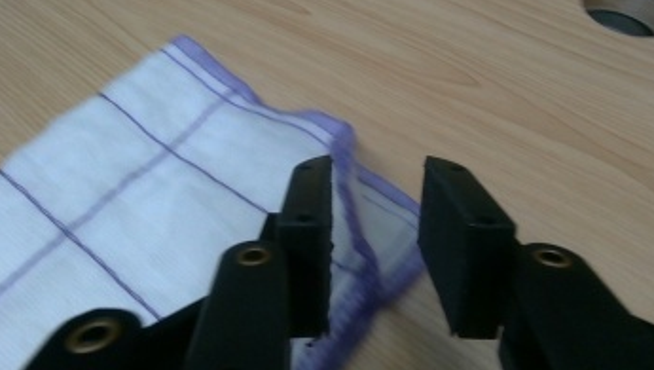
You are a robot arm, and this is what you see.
Tell me how much more distant the spot at pixel <243, 12> is than the cloth at pixel <124, 183>. In m, please.
=> 0.061 metres
Give me the range from the camera to the spot at pixel <131, 198>. In m, please.
=> 0.158 metres
How far are the spot at pixel <54, 314> and the cloth at pixel <124, 183> from each other in m?
=> 0.051 metres
what depth is the spot at pixel <287, 147> at
In m, please.
=> 0.166 metres
